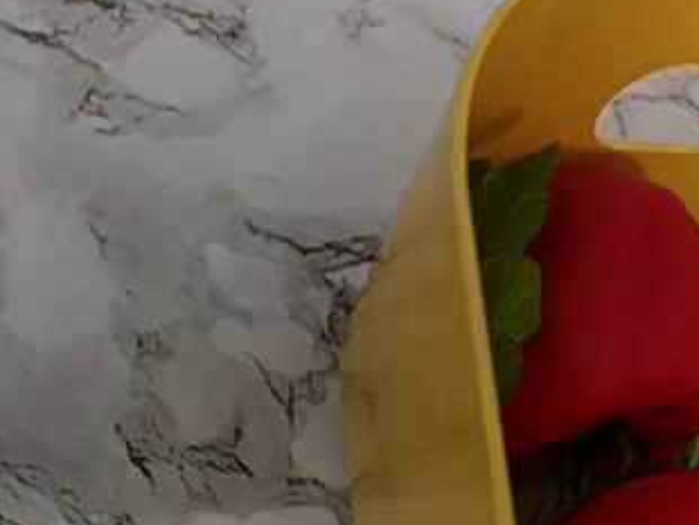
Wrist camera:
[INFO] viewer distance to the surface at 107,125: 208 mm.
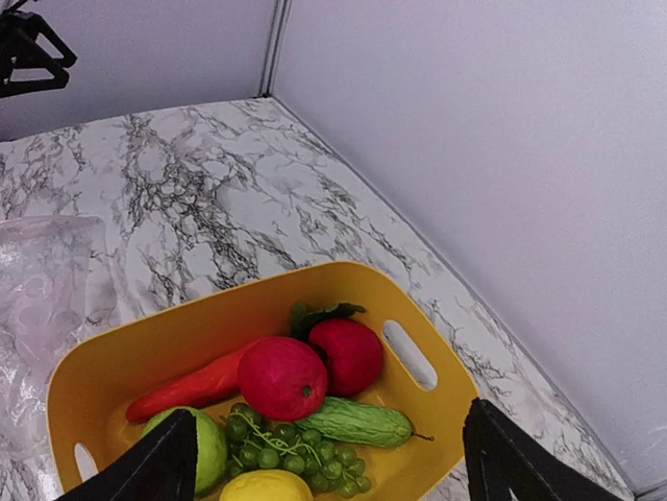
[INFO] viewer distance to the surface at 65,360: 202 mm.
